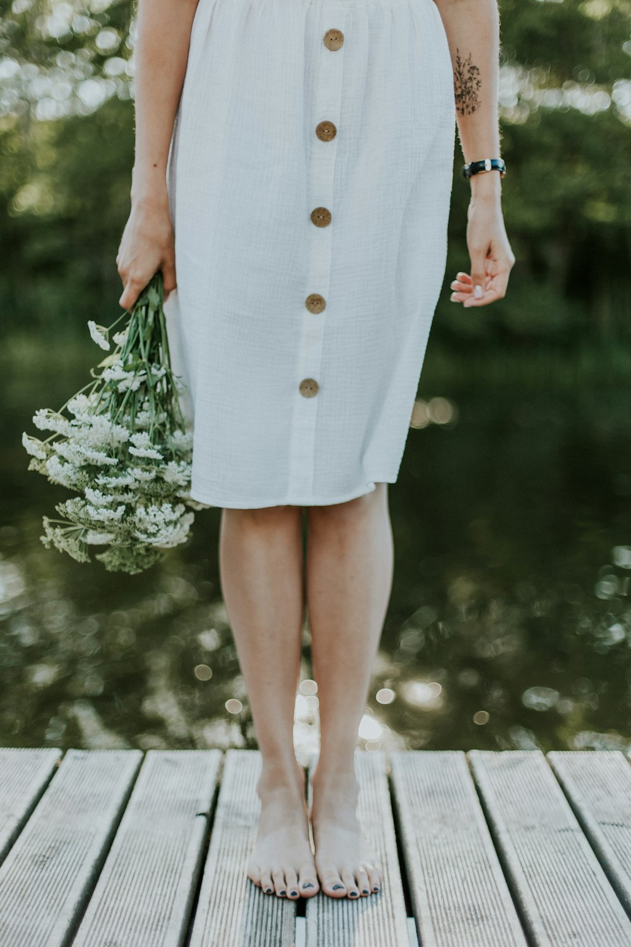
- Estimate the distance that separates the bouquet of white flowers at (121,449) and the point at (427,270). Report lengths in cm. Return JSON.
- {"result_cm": 41}
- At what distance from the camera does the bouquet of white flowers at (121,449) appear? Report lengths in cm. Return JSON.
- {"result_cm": 172}
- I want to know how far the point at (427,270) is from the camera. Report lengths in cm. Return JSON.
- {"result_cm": 169}
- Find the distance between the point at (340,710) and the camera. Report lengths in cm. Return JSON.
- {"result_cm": 174}
